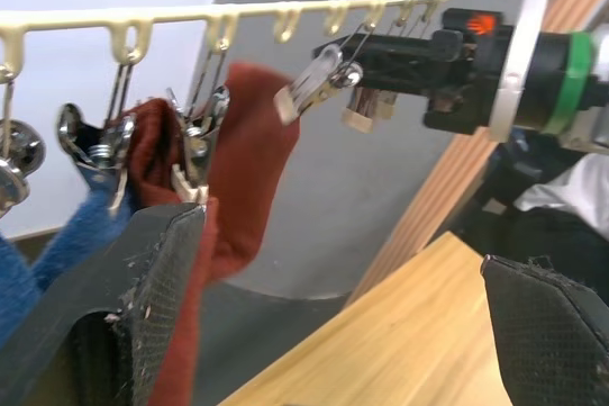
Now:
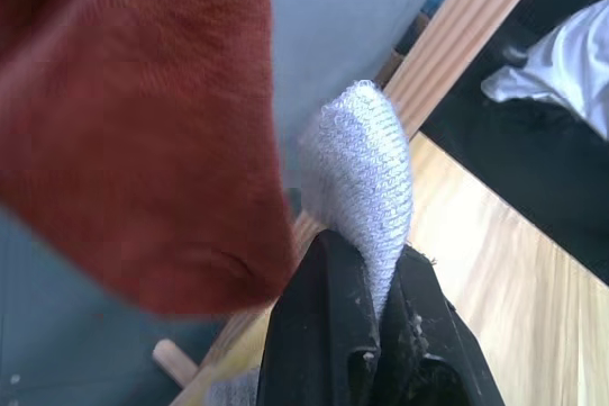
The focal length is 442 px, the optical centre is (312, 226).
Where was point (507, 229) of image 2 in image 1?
hidden
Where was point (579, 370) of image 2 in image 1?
out of view
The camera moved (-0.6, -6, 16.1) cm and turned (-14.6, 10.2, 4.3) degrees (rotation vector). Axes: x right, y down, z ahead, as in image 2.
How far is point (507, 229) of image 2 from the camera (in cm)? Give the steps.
In image 1: hidden, so can't triangulate
Depth ≈ 43.4 cm
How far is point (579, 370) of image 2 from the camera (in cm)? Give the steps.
In image 1: out of view, so can't triangulate
Depth ≈ 33.4 cm
